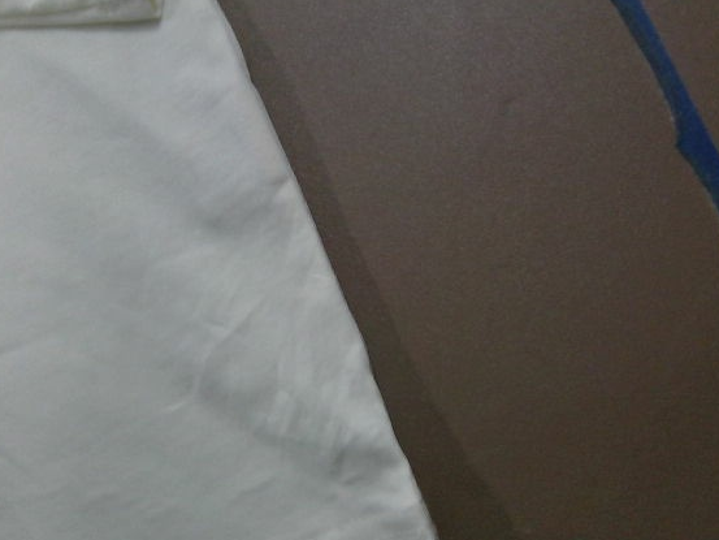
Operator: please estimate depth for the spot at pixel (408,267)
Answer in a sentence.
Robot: From the viewpoint of this photo, the spot at pixel (408,267) is 0.185 m away.
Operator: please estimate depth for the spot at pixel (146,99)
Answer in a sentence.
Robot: From the viewpoint of this photo, the spot at pixel (146,99) is 0.207 m away.
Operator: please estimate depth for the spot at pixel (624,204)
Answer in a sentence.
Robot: From the viewpoint of this photo, the spot at pixel (624,204) is 0.173 m away.
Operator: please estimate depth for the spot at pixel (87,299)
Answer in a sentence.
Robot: From the viewpoint of this photo, the spot at pixel (87,299) is 0.205 m away.
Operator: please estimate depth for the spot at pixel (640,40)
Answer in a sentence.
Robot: From the viewpoint of this photo, the spot at pixel (640,40) is 0.177 m away.
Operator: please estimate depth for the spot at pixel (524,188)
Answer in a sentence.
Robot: From the viewpoint of this photo, the spot at pixel (524,188) is 0.180 m away.
